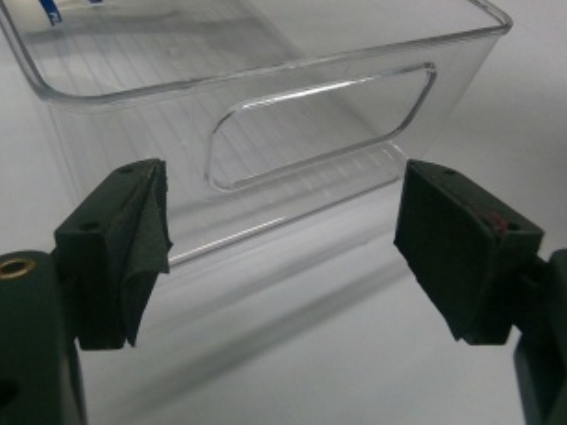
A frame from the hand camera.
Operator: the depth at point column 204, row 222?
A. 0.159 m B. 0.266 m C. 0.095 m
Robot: A
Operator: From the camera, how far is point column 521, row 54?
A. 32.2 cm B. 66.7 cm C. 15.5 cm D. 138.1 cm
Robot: A
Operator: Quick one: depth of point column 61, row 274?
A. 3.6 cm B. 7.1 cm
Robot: B
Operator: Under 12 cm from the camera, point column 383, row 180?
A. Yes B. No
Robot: B
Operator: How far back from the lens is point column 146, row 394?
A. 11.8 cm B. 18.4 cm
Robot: A
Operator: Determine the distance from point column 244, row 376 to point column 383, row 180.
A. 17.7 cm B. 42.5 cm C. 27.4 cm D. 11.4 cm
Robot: D
